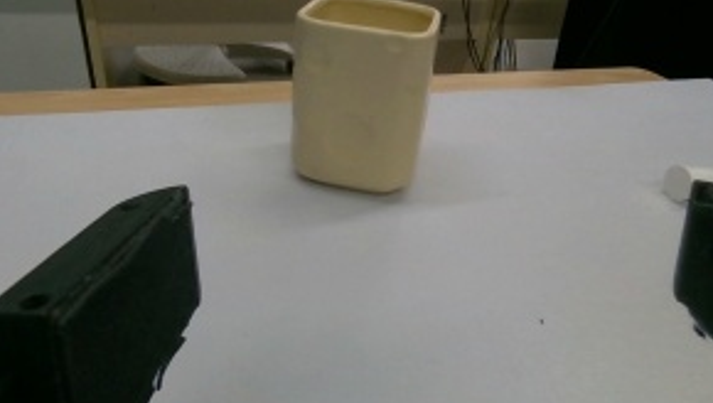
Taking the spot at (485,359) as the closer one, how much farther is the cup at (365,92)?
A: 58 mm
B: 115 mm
A

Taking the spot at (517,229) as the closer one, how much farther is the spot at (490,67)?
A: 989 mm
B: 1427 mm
B

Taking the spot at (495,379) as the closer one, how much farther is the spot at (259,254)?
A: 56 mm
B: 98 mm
A

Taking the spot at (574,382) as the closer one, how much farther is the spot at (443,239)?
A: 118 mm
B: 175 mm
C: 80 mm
C

